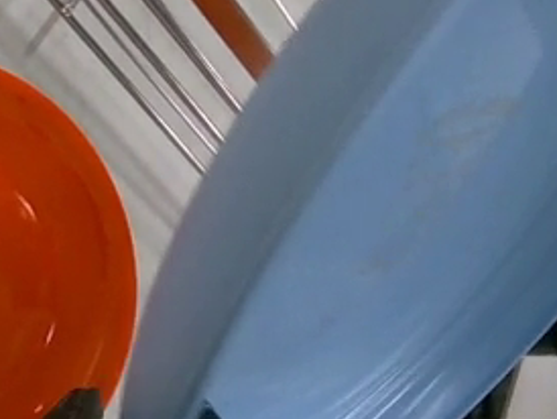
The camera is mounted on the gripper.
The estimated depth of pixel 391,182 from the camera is 7 inches.
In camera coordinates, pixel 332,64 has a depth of 4 inches.
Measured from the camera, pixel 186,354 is 4 inches away.
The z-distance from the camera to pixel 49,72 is 13 inches.
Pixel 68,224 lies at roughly 12 inches from the camera.
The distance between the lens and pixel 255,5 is 17 inches.
